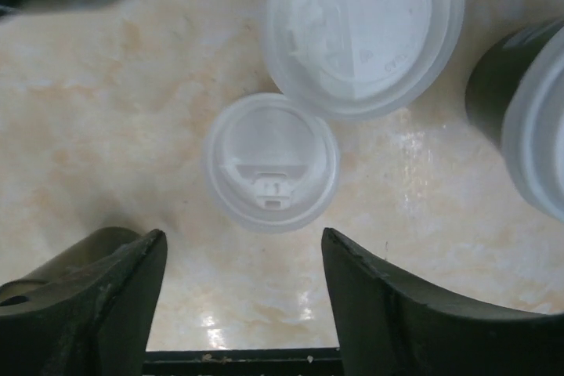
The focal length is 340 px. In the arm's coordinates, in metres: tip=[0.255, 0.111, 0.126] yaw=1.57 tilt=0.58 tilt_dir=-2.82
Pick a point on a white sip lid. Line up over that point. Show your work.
White sip lid: pixel (544, 117)
Where the gripper would land: (275, 175)
Error right in the picture ≈ 0.106 m
Error up in the picture ≈ 0.054 m
Picture right, in the arm's axes = (cos(yaw), sin(yaw)) = (cos(1.57), sin(1.57)) = (0.001, 1.000)
Picture up, in the arm's axes = (-sin(yaw), cos(yaw)) = (-1.000, 0.001)
Move = error right × picture right + error up × picture up = 0.106 × (0.001, 1.000) + 0.054 × (-1.000, 0.001) = (-0.054, 0.106) m
Goal = tip + move = (0.255, 0.111) + (-0.054, 0.106) = (0.201, 0.217) m
Length of the move = √((-0.054)² + 0.106²) = 0.119 m
Lined up before moving (within 0.02 m)? 0.119 ≥ 0.02, so no
